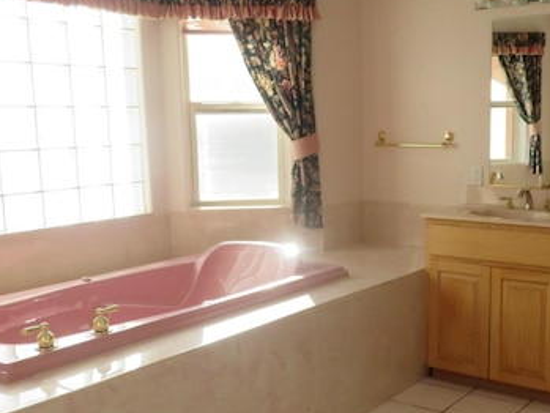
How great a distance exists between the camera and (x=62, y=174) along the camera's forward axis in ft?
11.9

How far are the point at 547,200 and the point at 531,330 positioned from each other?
72cm

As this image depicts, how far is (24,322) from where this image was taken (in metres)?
3.05

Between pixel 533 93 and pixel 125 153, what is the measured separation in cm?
217

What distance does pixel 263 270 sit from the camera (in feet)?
11.7

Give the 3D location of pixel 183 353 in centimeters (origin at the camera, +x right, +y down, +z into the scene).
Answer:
(-30, 50, 238)

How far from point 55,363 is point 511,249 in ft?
6.74

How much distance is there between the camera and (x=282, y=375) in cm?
276

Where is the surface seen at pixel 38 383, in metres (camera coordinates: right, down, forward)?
(-0.69, 0.52, 2.13)

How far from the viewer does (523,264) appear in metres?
3.18

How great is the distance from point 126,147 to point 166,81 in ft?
1.37

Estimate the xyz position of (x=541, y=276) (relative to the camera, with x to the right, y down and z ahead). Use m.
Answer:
(1.23, 0.32, 3.13)

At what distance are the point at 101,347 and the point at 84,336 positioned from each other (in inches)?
2.9

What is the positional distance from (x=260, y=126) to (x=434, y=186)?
1.05m

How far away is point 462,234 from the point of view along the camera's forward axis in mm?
3382

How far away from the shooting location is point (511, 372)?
327 centimetres

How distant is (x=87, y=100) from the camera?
3.71m

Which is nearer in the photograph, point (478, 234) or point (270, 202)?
point (478, 234)

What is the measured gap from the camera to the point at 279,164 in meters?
4.04
